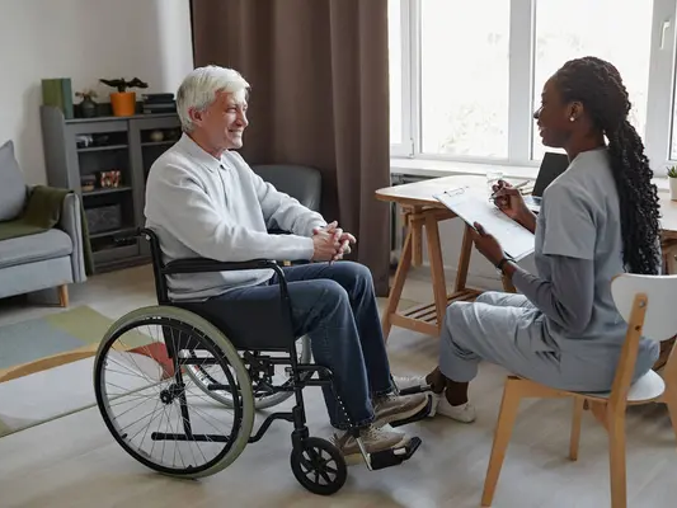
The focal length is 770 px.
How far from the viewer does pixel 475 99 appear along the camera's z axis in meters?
3.88

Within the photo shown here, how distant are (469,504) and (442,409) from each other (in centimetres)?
50

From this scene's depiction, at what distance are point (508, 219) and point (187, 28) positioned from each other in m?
3.41

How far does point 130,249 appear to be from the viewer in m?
4.64

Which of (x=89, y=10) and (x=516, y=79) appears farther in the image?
(x=89, y=10)

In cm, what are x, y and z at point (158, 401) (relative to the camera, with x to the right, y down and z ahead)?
(-61, 50, 263)

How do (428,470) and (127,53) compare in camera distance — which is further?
(127,53)

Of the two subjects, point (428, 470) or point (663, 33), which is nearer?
point (428, 470)

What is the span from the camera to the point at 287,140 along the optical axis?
418 cm

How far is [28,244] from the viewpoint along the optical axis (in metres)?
3.62

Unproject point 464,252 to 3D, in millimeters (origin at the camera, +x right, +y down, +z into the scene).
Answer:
(533, -8, 3279)

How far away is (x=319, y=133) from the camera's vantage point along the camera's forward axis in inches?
160

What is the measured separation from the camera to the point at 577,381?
175 cm

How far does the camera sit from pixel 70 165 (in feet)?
14.1

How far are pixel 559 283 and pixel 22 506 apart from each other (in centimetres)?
150

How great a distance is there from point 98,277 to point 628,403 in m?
3.32

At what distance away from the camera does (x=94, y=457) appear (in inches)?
90.3

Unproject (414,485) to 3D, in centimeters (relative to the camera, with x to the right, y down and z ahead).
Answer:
(20, 62, 206)

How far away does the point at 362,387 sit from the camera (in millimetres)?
1991

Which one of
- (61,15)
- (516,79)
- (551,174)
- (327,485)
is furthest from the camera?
(61,15)

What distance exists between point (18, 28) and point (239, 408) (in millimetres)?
3188

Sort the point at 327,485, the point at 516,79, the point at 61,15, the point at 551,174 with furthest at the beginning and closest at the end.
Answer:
the point at 61,15 → the point at 516,79 → the point at 551,174 → the point at 327,485

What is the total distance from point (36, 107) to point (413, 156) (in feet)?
7.06
